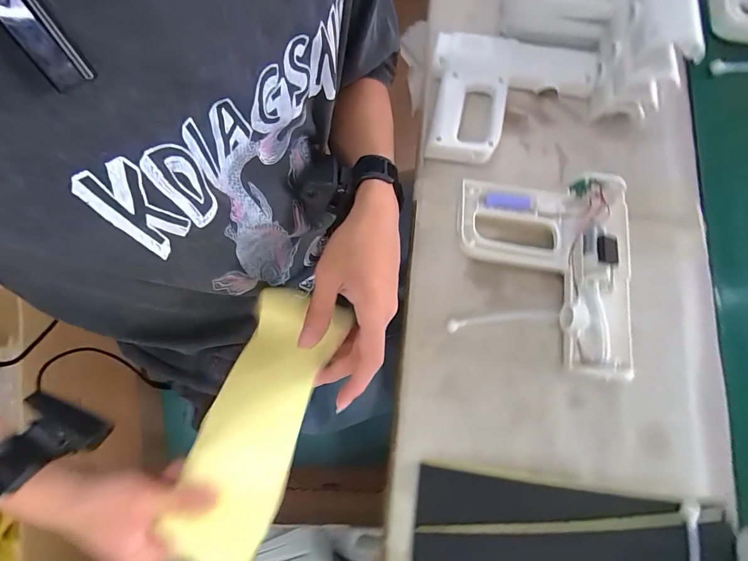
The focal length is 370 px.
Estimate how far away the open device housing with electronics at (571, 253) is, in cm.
39.9
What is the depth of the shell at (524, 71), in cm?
46.4
